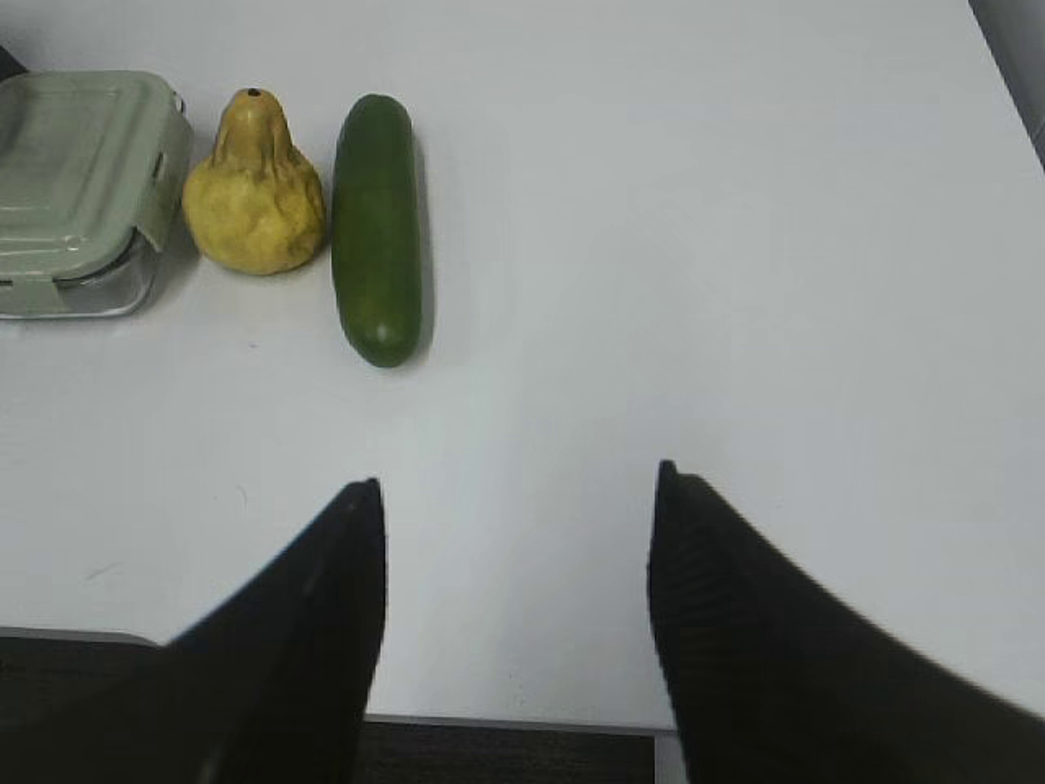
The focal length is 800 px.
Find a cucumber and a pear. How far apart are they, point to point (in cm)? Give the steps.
Cucumber: at (376, 232), depth: about 39.0 cm
Pear: at (252, 196), depth: about 38.1 cm
Gap in the image plane: about 5.9 cm
Depth gap = 39.0 - 38.1 = 0.9 cm
Distance = sqrt(gap in the image plane^2 + depth gap^2) = sqrt(5.9^2 + 0.9^2) = 6.0 cm
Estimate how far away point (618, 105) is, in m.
0.50
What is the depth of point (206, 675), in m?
0.07
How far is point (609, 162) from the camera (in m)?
0.48
